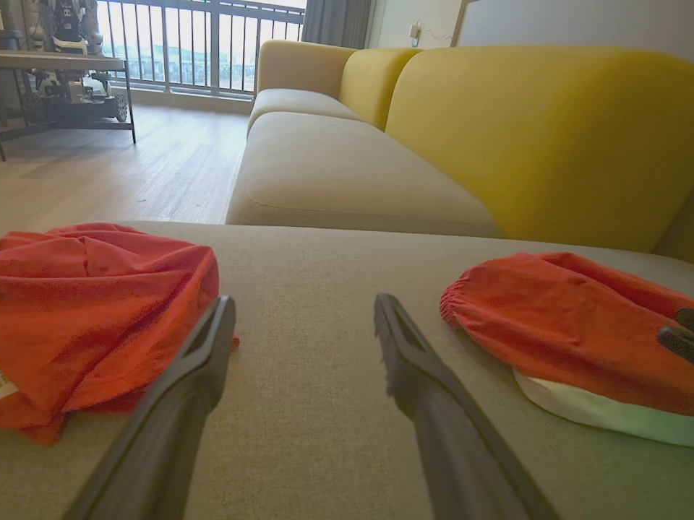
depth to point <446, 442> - 6.3 centimetres
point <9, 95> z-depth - 213.3 centimetres
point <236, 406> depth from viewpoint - 21.7 centimetres
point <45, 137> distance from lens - 193.1 centimetres
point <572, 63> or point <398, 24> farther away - point <398, 24>
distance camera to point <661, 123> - 68.3 centimetres
